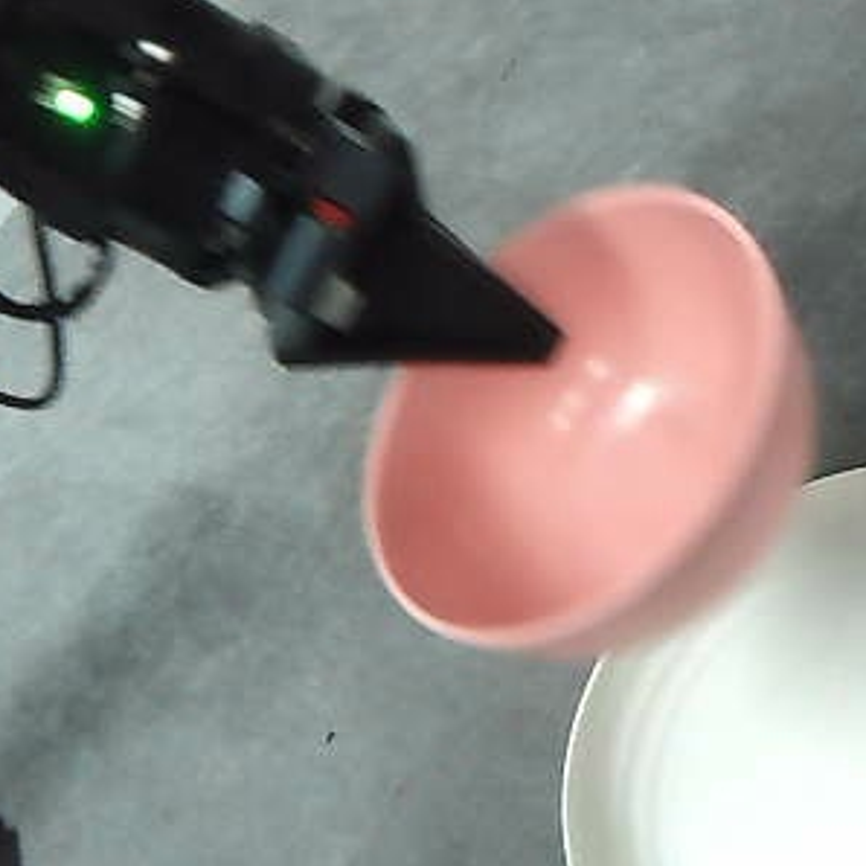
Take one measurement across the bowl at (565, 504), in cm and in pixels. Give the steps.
Actual size: about 13.0 cm
Edges: (437, 632), (760, 247)
Size in the image = sqrt((760 - 437)^2 + (632 - 247)^2) = 503 px
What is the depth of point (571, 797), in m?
0.41
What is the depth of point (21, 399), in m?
0.73
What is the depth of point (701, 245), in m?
0.35
